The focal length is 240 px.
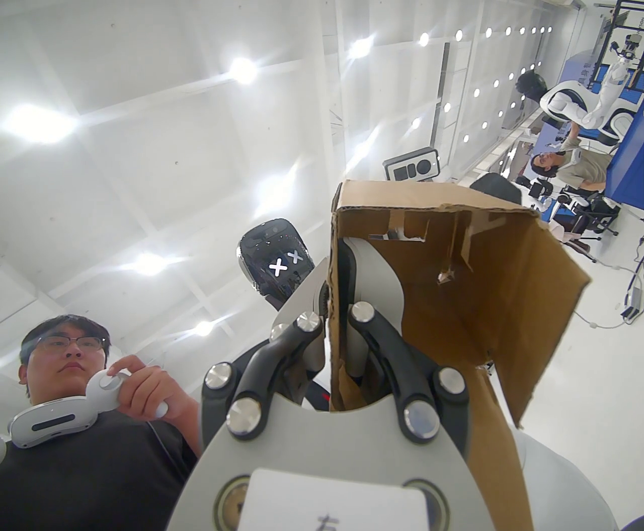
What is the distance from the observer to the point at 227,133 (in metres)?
3.095

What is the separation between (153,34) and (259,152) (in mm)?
1666

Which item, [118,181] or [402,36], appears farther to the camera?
[402,36]

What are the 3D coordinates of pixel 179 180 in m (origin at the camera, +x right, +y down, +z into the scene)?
(-1.995, -0.949, 3.034)

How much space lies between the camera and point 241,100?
3.007 metres

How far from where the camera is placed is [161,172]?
2.891 metres

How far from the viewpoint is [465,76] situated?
5046 mm

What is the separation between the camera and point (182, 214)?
3221mm

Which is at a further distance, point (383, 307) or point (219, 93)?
point (219, 93)

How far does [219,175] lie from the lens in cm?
325.6

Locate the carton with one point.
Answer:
(478,282)

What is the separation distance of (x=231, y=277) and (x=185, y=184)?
64.22 inches

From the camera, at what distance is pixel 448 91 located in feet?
16.467

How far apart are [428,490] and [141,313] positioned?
4580 mm

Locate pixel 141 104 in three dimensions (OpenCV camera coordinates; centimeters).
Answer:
(-215.9, -166.0, 249.9)

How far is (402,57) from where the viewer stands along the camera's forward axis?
4.000 meters

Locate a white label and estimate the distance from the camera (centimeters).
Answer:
(327, 508), 4.1 centimeters

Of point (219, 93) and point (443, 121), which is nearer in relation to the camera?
point (219, 93)

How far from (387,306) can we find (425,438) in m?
0.050
